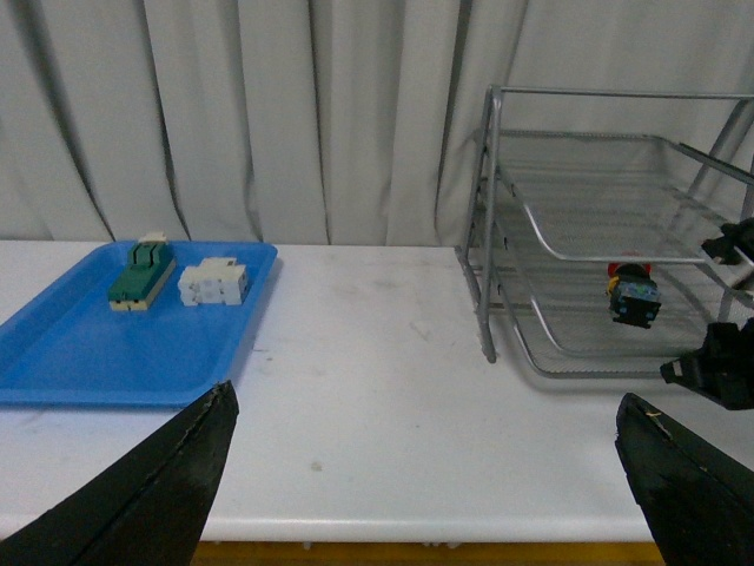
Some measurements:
- Along the approach vector, what's the offset from the TCP to the button (cm)?
= 29.9
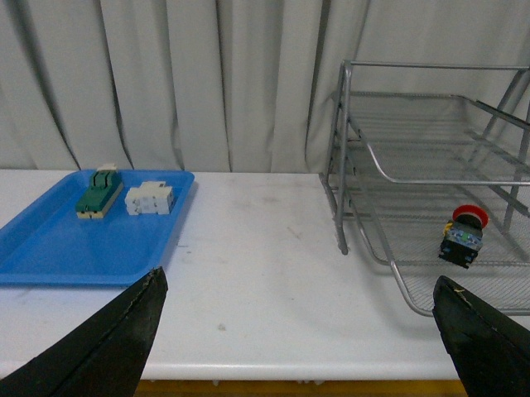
- Along the approach vector, what's the offset from the TCP to the button (cm)?
= 21.9
